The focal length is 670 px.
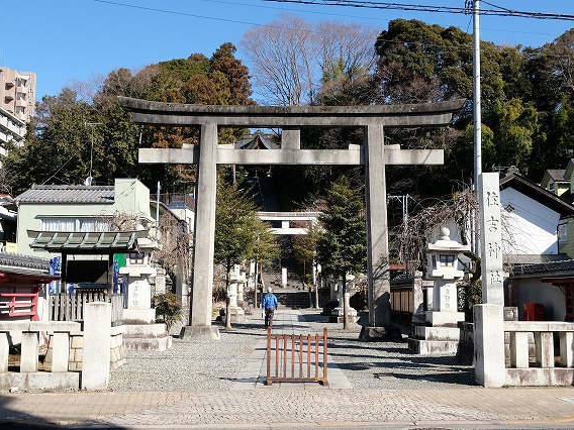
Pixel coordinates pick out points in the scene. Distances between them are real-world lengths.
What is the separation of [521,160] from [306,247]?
18.7 meters

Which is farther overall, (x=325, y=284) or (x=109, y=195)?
(x=325, y=284)

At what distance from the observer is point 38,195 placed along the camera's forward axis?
3621 cm

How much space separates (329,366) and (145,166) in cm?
3901

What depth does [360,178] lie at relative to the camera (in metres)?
51.1

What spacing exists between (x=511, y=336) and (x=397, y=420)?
4.08 metres

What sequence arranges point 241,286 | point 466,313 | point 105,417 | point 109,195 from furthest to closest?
1. point 241,286
2. point 109,195
3. point 466,313
4. point 105,417

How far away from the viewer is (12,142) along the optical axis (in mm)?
59725

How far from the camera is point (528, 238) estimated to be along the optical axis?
37511 mm

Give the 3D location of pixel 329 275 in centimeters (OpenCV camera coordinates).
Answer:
(195, 272, 3029)

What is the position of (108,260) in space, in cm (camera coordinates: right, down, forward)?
(-461, 119, 1729)

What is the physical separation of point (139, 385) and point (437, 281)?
9524 millimetres

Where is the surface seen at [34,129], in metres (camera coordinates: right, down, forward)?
(-20.63, -6.98, 54.75)

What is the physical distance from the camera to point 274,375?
13.4 m

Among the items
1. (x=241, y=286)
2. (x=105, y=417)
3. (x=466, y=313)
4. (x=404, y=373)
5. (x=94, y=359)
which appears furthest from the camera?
(x=241, y=286)

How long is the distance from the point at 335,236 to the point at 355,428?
64.7 feet

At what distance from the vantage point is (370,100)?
168 ft

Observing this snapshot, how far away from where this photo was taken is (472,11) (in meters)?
16.7

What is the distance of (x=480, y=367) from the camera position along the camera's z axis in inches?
495

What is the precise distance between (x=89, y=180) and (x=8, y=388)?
3028cm

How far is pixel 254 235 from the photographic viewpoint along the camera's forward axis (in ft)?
111

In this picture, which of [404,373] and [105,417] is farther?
[404,373]

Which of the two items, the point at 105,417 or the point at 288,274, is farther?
the point at 288,274
